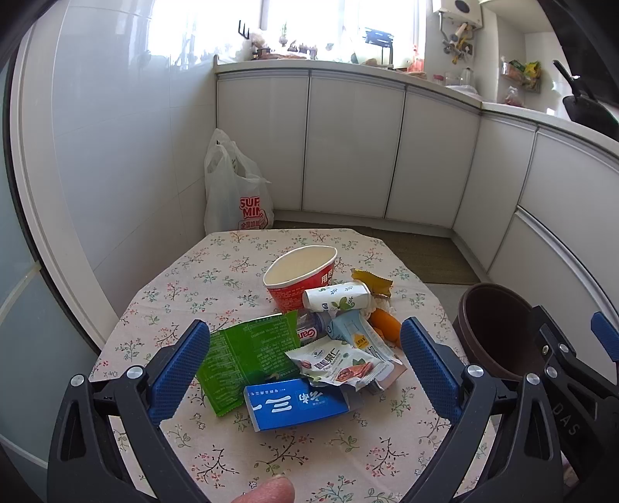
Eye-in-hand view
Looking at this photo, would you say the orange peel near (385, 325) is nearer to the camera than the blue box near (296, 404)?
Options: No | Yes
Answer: No
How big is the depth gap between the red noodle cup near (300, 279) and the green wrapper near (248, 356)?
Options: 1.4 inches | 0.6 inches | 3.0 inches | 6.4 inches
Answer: 3.0 inches
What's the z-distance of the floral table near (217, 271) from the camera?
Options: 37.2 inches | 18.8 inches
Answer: 18.8 inches
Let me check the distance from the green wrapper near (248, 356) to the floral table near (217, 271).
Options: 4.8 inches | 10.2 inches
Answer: 10.2 inches
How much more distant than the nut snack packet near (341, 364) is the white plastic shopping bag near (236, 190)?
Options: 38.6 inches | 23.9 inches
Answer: 23.9 inches
